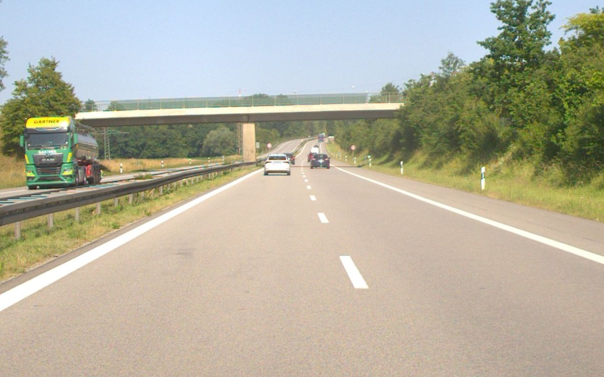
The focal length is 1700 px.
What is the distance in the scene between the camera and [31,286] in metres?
18.6

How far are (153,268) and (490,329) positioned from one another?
8.19 meters

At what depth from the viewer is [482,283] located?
19.6 meters

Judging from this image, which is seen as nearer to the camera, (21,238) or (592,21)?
(21,238)

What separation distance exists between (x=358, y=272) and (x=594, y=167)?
143ft

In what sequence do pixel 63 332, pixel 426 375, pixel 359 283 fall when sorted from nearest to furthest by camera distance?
pixel 426 375, pixel 63 332, pixel 359 283

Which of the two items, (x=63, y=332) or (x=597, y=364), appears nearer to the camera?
(x=597, y=364)

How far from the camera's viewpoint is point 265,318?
15.5m

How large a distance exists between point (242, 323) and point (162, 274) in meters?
5.98

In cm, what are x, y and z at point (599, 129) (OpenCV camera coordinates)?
(1098, -217, 6250)

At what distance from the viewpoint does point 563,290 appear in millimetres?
18596

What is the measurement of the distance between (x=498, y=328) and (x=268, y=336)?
2101 mm

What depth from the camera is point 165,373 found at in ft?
37.8

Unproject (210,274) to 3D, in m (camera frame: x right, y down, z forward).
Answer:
(-1.12, 1.05, 20.86)

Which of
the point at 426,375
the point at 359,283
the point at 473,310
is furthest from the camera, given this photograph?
the point at 359,283

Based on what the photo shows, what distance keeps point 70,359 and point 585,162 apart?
54021mm

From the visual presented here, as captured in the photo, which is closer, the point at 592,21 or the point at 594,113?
the point at 594,113

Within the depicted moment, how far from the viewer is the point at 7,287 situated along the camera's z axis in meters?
18.7

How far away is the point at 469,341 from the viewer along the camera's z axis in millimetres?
13606

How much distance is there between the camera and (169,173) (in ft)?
186

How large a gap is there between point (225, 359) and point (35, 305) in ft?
14.8

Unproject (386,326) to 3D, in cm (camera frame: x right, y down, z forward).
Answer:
(73, 119, 1463)

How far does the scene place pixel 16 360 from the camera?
12203 mm
